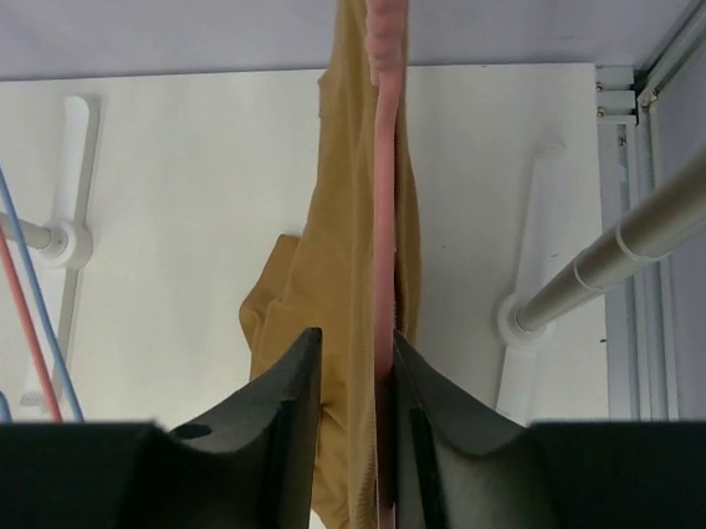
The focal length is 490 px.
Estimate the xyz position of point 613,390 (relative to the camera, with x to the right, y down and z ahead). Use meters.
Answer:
(0.252, 0.122, 0.463)

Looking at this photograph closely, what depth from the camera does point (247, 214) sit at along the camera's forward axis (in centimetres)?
54.8

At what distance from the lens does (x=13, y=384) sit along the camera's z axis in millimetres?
543

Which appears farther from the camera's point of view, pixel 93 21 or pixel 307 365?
pixel 93 21

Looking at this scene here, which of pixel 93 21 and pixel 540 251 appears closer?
pixel 540 251

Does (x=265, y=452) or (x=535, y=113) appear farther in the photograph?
(x=535, y=113)

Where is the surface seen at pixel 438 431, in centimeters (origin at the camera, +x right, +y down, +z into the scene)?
(1.3, 2.5, 7.1)

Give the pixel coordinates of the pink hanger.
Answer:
[384,219]

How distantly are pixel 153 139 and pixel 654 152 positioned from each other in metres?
0.570

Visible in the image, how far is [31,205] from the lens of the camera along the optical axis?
0.590m

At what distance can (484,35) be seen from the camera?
50.4 cm

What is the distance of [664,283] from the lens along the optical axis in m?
0.493

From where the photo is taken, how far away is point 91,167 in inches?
23.09

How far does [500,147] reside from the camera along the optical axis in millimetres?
524

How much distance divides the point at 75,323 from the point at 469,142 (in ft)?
1.591

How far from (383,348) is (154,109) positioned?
0.572m

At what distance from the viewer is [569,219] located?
49.5cm

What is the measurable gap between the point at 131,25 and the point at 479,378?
0.517m
